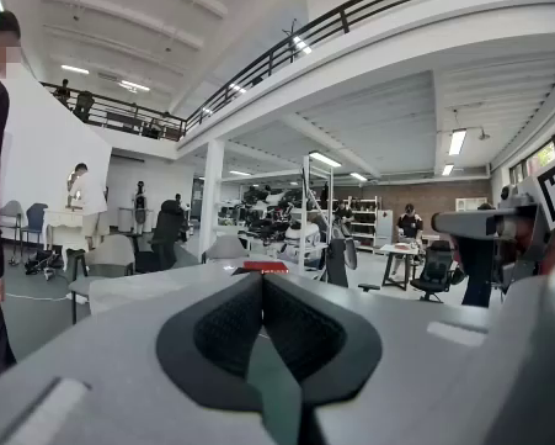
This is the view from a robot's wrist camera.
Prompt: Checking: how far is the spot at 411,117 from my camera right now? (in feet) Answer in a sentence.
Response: Measured from the camera, the spot at 411,117 is 7.7 ft away.

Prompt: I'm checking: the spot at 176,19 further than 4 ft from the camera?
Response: Yes

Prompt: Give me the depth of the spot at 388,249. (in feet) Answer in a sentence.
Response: The estimated depth of the spot at 388,249 from the camera is 11.5 ft.

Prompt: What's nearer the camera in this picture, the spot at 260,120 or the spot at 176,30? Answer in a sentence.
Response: Of the spot at 260,120 and the spot at 176,30, the lower depth value goes to the spot at 260,120.

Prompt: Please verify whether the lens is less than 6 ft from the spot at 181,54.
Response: No

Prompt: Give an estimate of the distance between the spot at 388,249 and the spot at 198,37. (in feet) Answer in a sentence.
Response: Measured in 3D, the distance from the spot at 388,249 to the spot at 198,37 is 25.4 ft.

